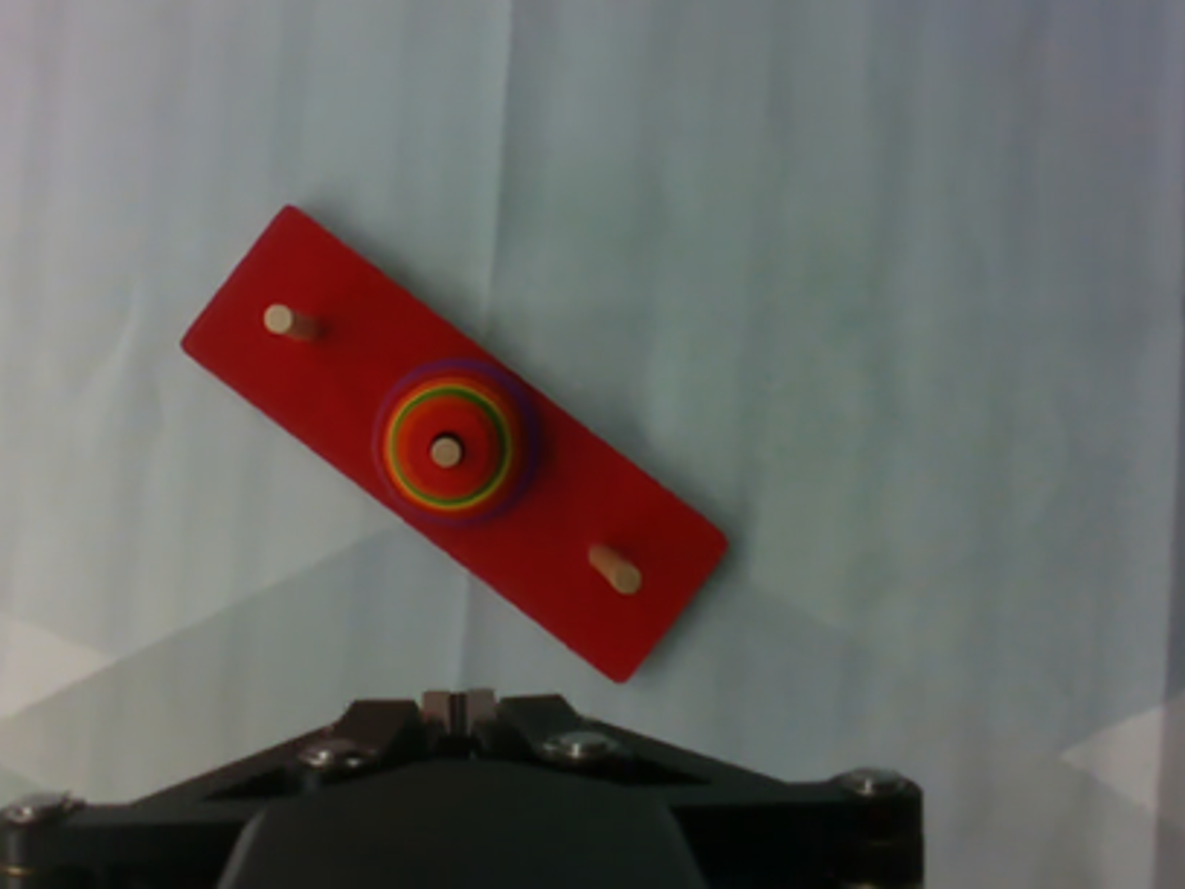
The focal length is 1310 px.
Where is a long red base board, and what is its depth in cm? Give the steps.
Pixel: (320, 382)
Edges: (234, 275), (677, 613)
Apparent size = sqrt((677 - 234)**2 + (613 - 275)**2) = 557 px
Real size ~ 17.7 cm
Depth = focal length * real size / apparent size = 1310 * 17.7 / 557 = 41.6 cm
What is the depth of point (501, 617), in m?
0.425
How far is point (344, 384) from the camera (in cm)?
41.6
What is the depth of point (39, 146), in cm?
42.7
